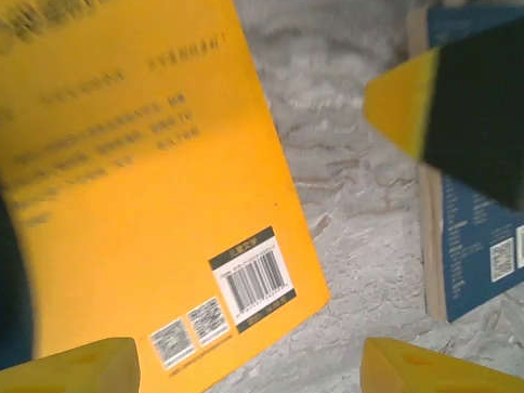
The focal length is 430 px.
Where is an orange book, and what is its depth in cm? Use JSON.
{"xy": [108, 158], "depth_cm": 16.1}
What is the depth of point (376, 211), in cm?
24.2
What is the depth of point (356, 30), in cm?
22.3
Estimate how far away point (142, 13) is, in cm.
16.2
